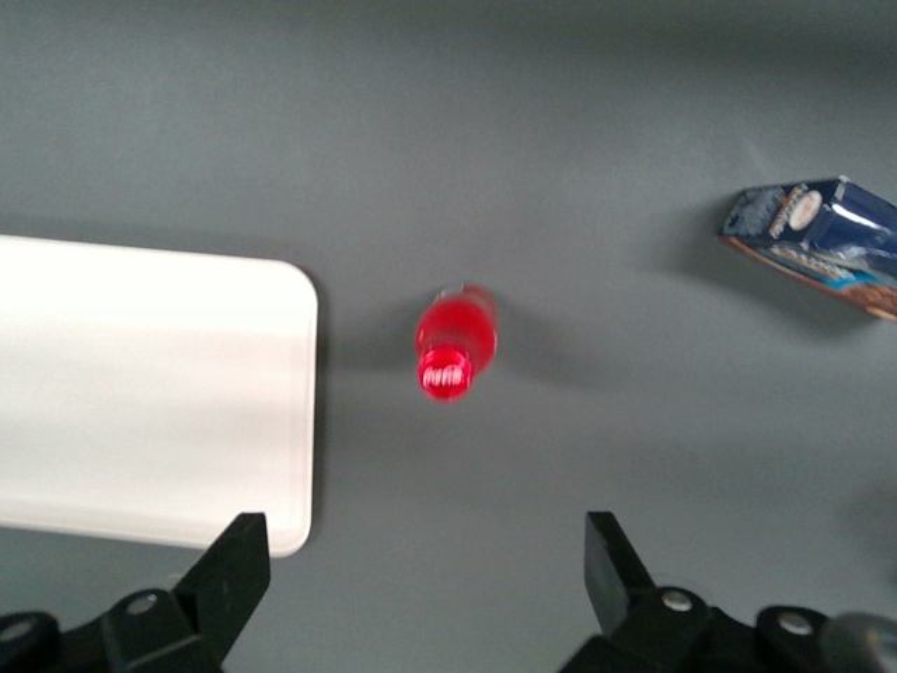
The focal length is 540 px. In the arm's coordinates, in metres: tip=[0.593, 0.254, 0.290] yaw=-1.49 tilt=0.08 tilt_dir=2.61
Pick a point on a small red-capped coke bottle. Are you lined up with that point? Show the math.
Small red-capped coke bottle: at (452, 341)
Going straight down, the gripper lands at: (447, 397)
Error right in the picture ≈ 0.002 m
Error up in the picture ≈ 0.025 m
Picture right, in the arm's axes = (cos(yaw), sin(yaw)) = (cos(-1.49), sin(-1.49)) = (0.081, -0.997)
Picture up, in the arm's axes = (-sin(yaw), cos(yaw)) = (0.997, 0.081)
Move = error right × picture right + error up × picture up = 0.002 × (0.081, -0.997) + 0.025 × (0.997, 0.081) = (0.025, 0.000) m
Target = tip + move = (0.593, 0.254) + (0.025, 0.000) = (0.618, 0.254) m
Length of the move = √(0.025² + 0.000²) = 0.025 m
Lined up (within 0.02 m)? 0.025 ≥ 0.02, so no
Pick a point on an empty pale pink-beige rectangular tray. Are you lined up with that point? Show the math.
Empty pale pink-beige rectangular tray: at (142, 394)
Going straight down, the gripper lands at: (447, 397)
Error right in the picture ≈ -0.285 m
Error up in the picture ≈ -0.053 m
Picture right, in the arm's axes = (cos(yaw), sin(yaw)) = (cos(-1.49), sin(-1.49)) = (0.081, -0.997)
Picture up, in the arm's axes = (-sin(yaw), cos(yaw)) = (0.997, 0.081)
Move = error right × picture right + error up × picture up = -0.285 × (0.081, -0.997) + (-0.053) × (0.997, 0.081) = (-0.076, 0.280) m
Target = tip + move = (0.593, 0.254) + (-0.076, 0.280) = (0.517, 0.534) m
Length of the move = √((-0.076)² + 0.280²) = 0.290 m
Lined up (within 0.02 m)? 0.290 ≥ 0.02, so no
